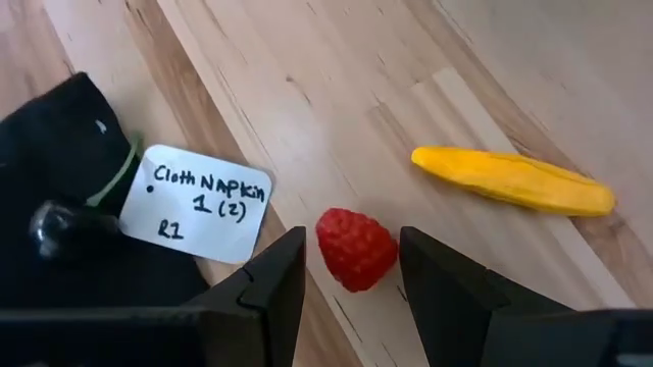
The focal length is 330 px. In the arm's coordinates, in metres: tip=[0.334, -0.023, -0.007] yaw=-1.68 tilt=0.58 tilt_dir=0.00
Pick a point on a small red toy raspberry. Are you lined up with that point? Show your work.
Small red toy raspberry: pixel (357, 247)
Going straight down, the gripper lands at: (359, 243)
Offset right in the picture ≈ -0.001 m
Offset up in the picture ≈ -0.001 m
Picture right, in the arm's axes = (cos(yaw), sin(yaw)) = (cos(-1.68), sin(-1.68)) = (-0.109, -0.994)
Picture up, in the arm's axes = (-sin(yaw), cos(yaw)) = (0.994, -0.109)
Move = offset right × picture right + offset up × picture up = -0.001 × (-0.109, -0.994) + (-0.001) × (0.994, -0.109) = (-0.001, 0.001) m
Target = tip + move = (0.334, -0.023) + (-0.001, 0.001) = (0.333, -0.022) m
Length of the move = √((-0.001)² + 0.001²) = 0.001 m
Lined up (within 0.02 m)? 0.001 < 0.02, so yes
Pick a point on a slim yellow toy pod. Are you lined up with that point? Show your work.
Slim yellow toy pod: pixel (513, 179)
Going straight down, the gripper lands at: (359, 243)
Offset right in the picture ≈ 0.051 m
Offset up in the picture ≈ 0.020 m
Picture right, in the arm's axes = (cos(yaw), sin(yaw)) = (cos(-1.68), sin(-1.68)) = (-0.109, -0.994)
Picture up, in the arm's axes = (-sin(yaw), cos(yaw)) = (0.994, -0.109)
Move = offset right × picture right + offset up × picture up = 0.051 × (-0.109, -0.994) + 0.020 × (0.994, -0.109) = (0.014, -0.053) m
Target = tip + move = (0.334, -0.023) + (0.014, -0.053) = (0.348, -0.076) m
Length of the move = √(0.014² + (-0.053)²) = 0.055 m
Lined up (within 0.02 m)? 0.055 ≥ 0.02, so no
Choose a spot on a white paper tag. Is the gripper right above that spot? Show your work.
White paper tag: pixel (199, 202)
Going straight down, the gripper lands at: (359, 243)
Offset right in the picture ≈ -0.058 m
Offset up in the picture ≈ 0.016 m
Picture right, in the arm's axes = (cos(yaw), sin(yaw)) = (cos(-1.68), sin(-1.68)) = (-0.109, -0.994)
Picture up, in the arm's axes = (-sin(yaw), cos(yaw)) = (0.994, -0.109)
Move = offset right × picture right + offset up × picture up = -0.058 × (-0.109, -0.994) + 0.016 × (0.994, -0.109) = (0.022, 0.056) m
Target = tip + move = (0.334, -0.023) + (0.022, 0.056) = (0.356, 0.033) m
Length of the move = √(0.022² + 0.056²) = 0.060 m
Lined up (within 0.02 m)? 0.060 ≥ 0.02, so no
